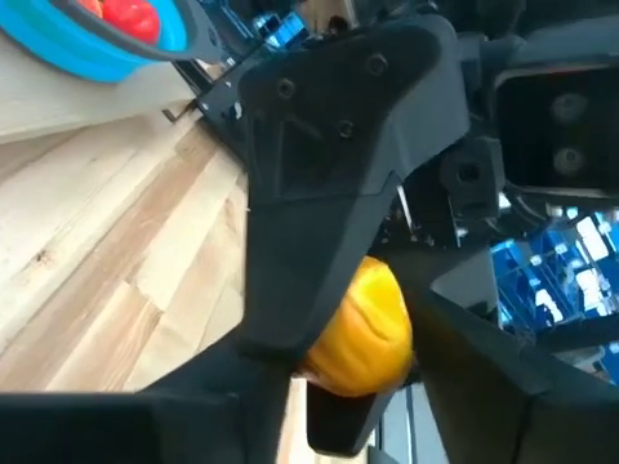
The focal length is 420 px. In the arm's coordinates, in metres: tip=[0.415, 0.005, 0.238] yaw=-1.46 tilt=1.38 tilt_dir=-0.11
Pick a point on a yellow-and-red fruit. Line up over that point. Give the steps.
Yellow-and-red fruit: at (357, 321)
Spot straight below the gripper: below the picture
Offset right in the picture ~ -0.011 m
Offset up in the picture ~ -0.016 m, after correcting for the viewing angle (in raw pixels, the point is above the landing spot)
Picture right, in the arm's axes = (cos(yaw), sin(yaw)) = (cos(-1.46), sin(-1.46)) = (0.111, -0.994)
Picture up, in the arm's axes = (-sin(yaw), cos(yaw)) = (0.994, 0.111)
Move = offset right * picture right + offset up * picture up = -0.011 * (0.111, -0.994) + (-0.016) * (0.994, 0.111) = (-0.017, 0.009) m
Goal = tip + move = (0.415, 0.005) + (-0.017, 0.009) = (0.398, 0.014) m
Length of the move = sqrt((-0.017)**2 + 0.009**2) = 0.019 m
Lined up to begin with (within 0.02 m)? 0.019 < 0.02, so yes
